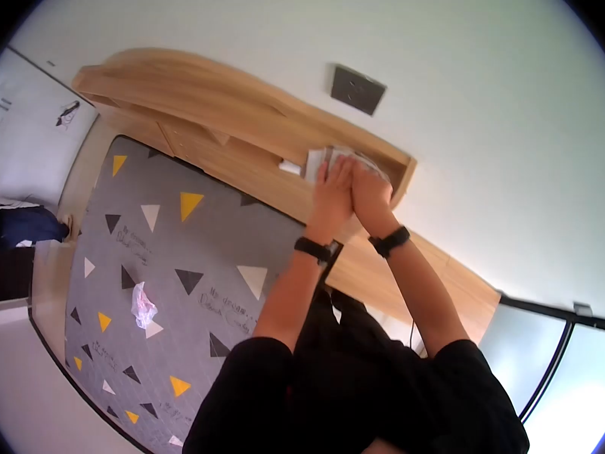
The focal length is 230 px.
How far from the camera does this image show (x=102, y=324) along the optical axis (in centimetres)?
90.4

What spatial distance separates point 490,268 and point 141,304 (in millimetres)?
1666

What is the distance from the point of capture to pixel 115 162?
3.204 feet

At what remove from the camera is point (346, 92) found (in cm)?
34.4

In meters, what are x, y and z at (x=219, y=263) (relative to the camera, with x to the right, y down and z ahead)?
(-0.358, 0.152, 0.950)

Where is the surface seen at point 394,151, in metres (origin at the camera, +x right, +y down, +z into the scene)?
(0.183, -0.153, 0.424)

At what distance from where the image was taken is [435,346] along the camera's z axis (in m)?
0.260

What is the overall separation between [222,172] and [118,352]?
122.3cm

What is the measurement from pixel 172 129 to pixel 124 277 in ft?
2.660

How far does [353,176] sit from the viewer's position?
43.9 centimetres

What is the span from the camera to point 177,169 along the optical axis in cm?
97.0

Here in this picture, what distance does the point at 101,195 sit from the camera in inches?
38.31

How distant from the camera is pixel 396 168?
44.1cm

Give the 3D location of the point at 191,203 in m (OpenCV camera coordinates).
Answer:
(-0.496, -0.113, 0.961)

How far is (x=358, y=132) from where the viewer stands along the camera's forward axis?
0.428 metres

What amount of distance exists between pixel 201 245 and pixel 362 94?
88.3 cm

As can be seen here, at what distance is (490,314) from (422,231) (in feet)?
1.905

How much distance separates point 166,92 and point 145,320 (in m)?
1.005
